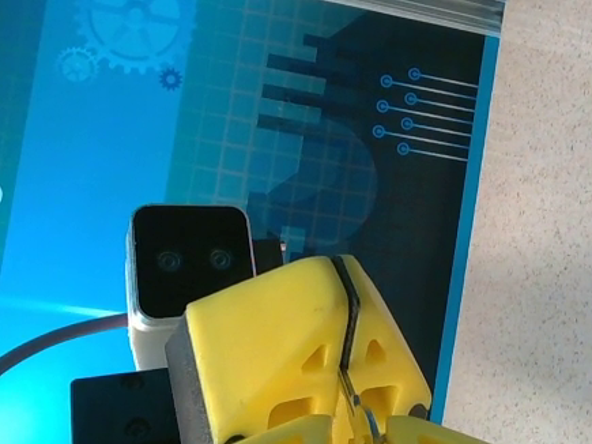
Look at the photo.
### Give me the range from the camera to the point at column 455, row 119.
Somewhere near 76.6 cm.

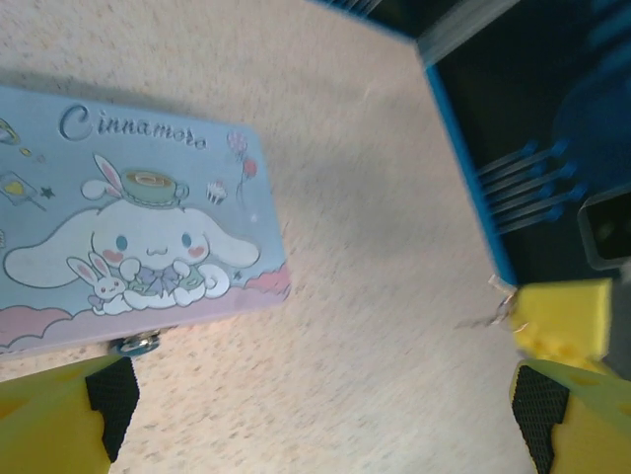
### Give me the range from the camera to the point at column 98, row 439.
Somewhere near 8.0 cm.

